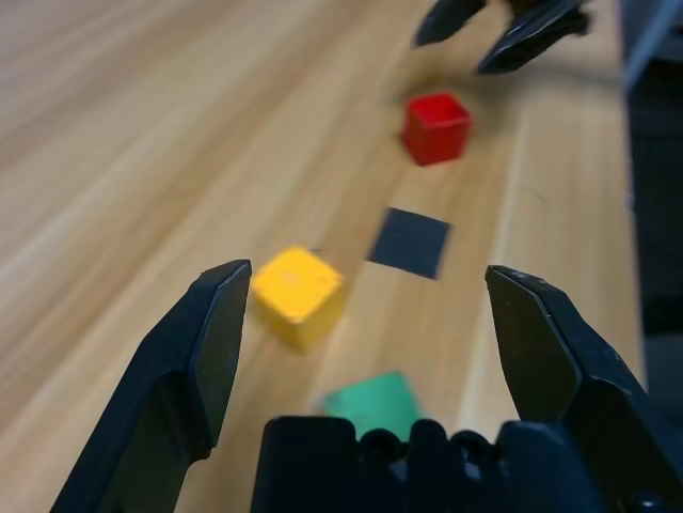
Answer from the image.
Query: What distance separates the point at (133,435) from the point at (147,477) in inches? Digits only.
Result: 0.4
Query: Is the separation between the point at (379,237) and the camera under 30 inches?
Result: yep
Query: The point at (395,332) closer than 6 inches to the lens?
Result: nope
Query: How much further from the camera does the point at (46,145) appear to be than the point at (147,477) in inches? Digits only.
Result: 11.7
